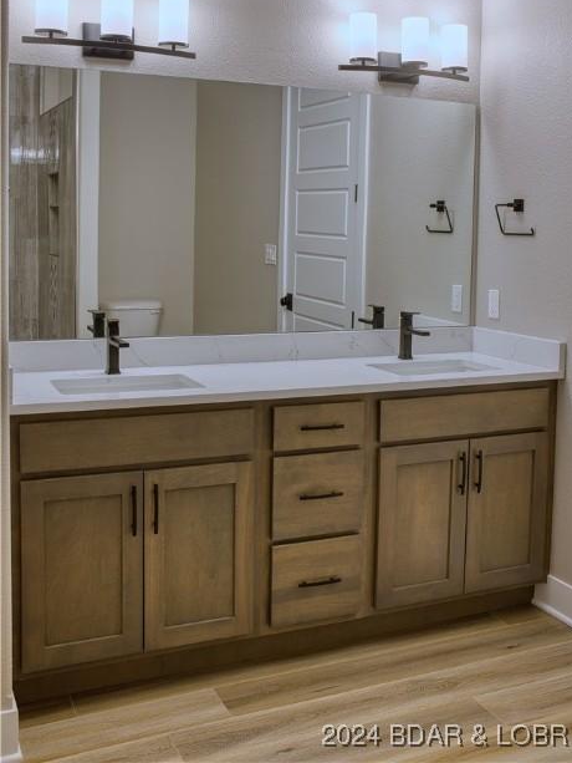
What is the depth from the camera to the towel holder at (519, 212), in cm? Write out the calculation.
Opposite edges: (498, 229), (534, 229)
True span across the view ≈ 13.2 cm
Span in pixels = 534 - 498 = 36 px
Focal length ≈ 900 px
Depth = focal length * true span / span in pixels = 900 * 13.2 / 36 = 330.0 cm
